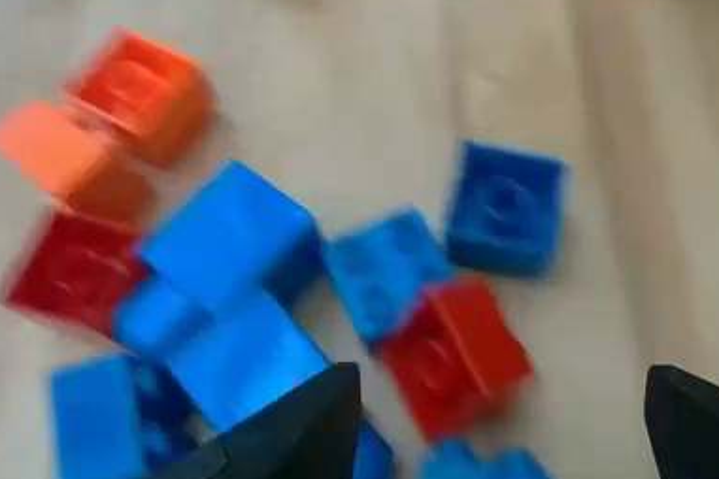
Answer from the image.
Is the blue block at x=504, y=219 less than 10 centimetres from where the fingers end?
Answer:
Yes.
